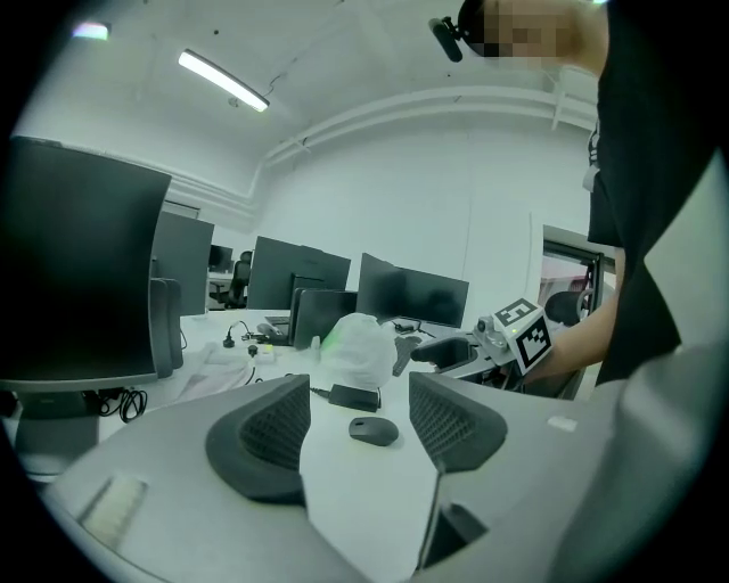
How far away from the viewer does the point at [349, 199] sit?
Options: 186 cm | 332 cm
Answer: 186 cm
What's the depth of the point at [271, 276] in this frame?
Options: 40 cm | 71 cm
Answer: 71 cm
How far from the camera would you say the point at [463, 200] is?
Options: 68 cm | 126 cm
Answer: 126 cm
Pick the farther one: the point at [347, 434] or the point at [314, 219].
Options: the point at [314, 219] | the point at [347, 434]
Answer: the point at [314, 219]
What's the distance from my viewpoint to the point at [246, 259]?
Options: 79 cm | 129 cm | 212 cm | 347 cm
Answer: 212 cm
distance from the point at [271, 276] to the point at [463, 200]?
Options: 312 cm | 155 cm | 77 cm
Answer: 155 cm
